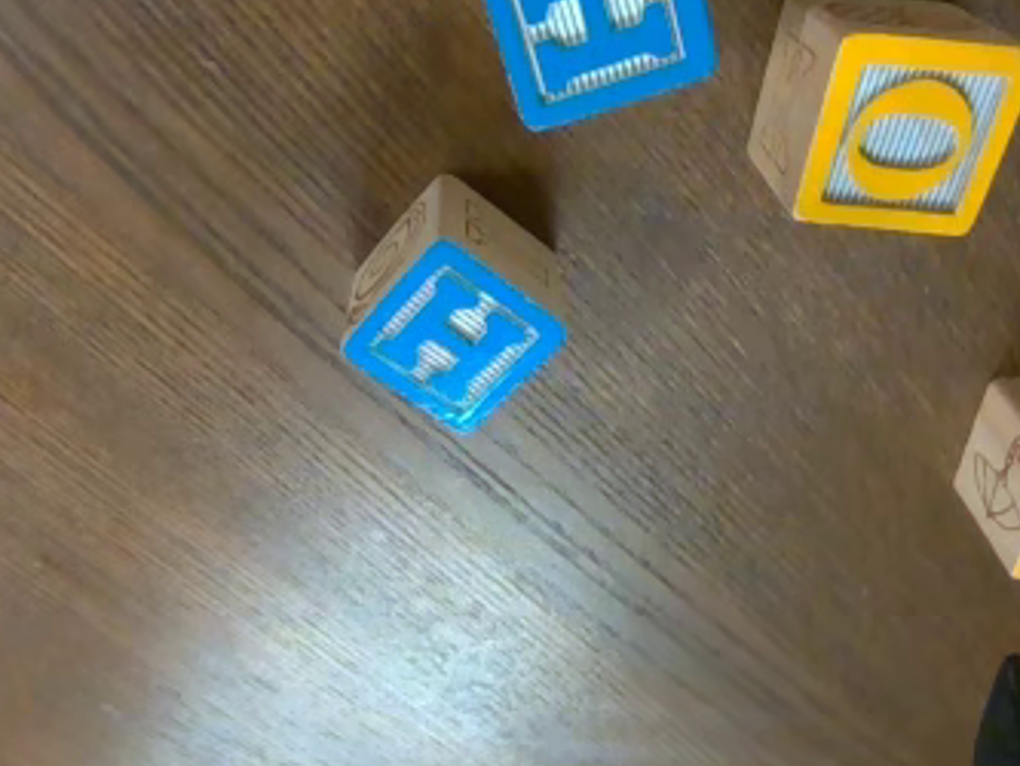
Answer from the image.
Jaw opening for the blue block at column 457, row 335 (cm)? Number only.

2.9

